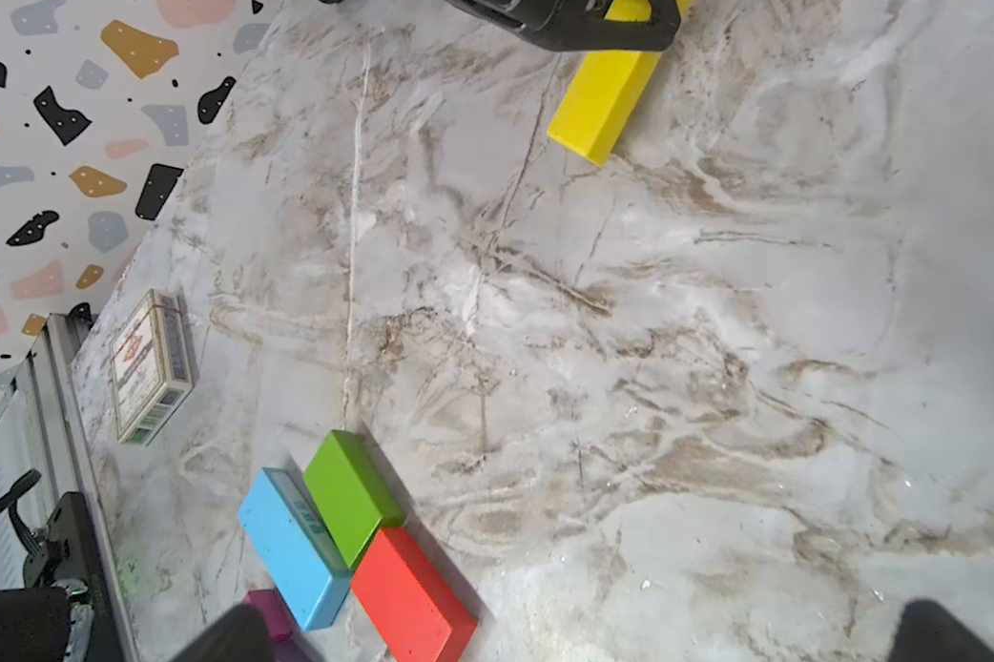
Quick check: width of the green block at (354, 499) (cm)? 3.5 cm.
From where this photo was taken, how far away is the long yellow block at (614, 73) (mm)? 280 mm.
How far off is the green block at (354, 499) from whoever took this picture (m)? 0.307 m.
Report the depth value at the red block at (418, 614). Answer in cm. 26.7 cm.
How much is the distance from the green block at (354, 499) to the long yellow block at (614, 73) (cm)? 22.1 cm.
